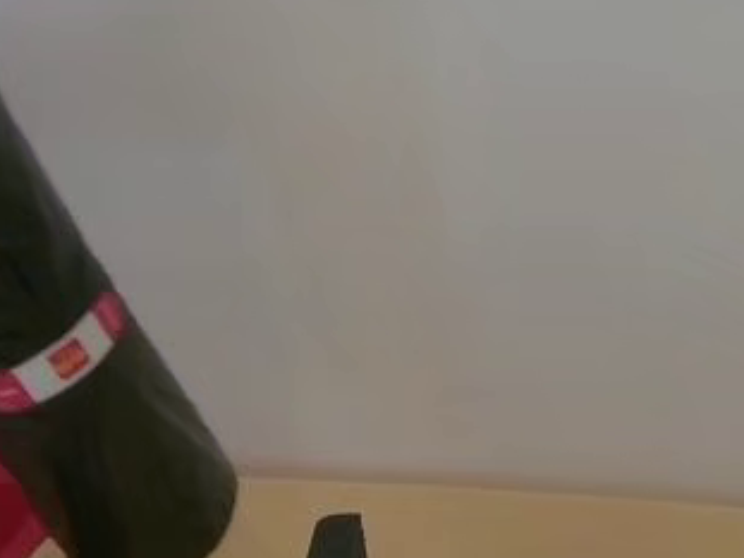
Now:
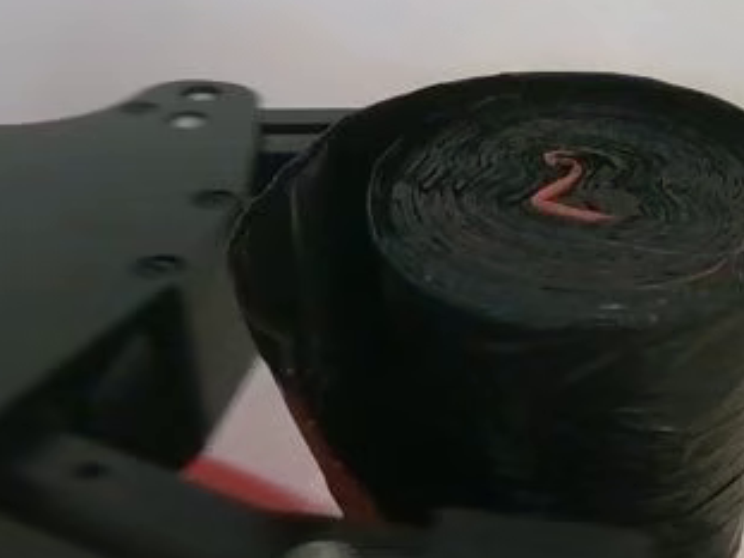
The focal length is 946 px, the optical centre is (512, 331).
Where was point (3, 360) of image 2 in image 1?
out of view
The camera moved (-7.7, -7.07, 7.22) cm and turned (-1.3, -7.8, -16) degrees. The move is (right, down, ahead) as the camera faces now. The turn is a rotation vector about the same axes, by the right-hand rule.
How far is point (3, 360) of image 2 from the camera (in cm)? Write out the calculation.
Match in image 1: out of view, so can't triangulate
Depth by eye ~ 7.9 cm
